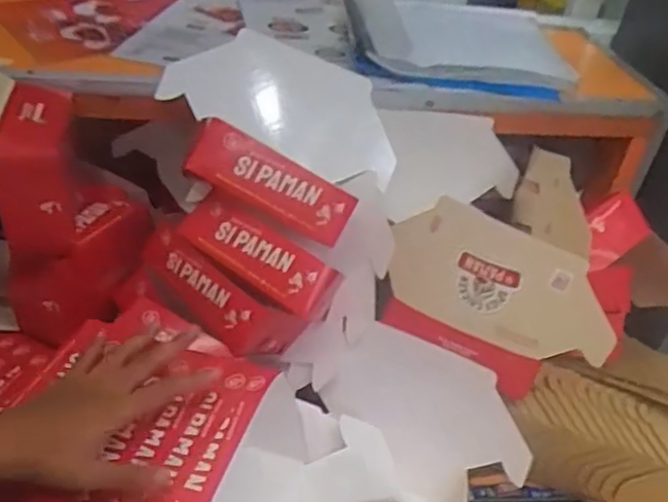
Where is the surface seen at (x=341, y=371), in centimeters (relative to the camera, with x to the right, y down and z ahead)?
(0.9, 13.8, 77.3)

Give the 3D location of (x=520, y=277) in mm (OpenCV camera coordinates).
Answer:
(187, 26, 677)

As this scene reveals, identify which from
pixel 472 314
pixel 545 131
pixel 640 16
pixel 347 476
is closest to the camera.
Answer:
pixel 347 476

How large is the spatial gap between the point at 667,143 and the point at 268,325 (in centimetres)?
58.7

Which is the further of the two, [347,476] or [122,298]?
[122,298]

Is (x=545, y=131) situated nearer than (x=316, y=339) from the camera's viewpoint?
No

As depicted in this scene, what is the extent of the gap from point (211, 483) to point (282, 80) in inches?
19.20

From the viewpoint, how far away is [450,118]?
85.2 centimetres

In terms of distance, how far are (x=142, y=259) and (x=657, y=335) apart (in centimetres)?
70.8

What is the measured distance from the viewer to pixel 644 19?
3.512 feet

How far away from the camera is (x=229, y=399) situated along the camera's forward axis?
55.4 cm

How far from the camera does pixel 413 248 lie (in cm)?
73.3

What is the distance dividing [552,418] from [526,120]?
1.221ft

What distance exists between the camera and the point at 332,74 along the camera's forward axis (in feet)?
2.640

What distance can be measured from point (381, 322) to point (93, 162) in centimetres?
49.7

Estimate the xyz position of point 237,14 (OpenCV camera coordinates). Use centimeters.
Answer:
(-14.3, -35.1, 100.4)

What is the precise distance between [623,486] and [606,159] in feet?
1.389

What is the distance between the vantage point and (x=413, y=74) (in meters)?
0.866

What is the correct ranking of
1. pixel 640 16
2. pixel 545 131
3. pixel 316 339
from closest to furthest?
pixel 316 339
pixel 545 131
pixel 640 16

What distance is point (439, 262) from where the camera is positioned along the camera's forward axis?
0.717 metres

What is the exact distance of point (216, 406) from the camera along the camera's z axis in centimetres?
55.0

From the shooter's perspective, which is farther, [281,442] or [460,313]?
[460,313]

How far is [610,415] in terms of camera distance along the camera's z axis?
75.5 cm
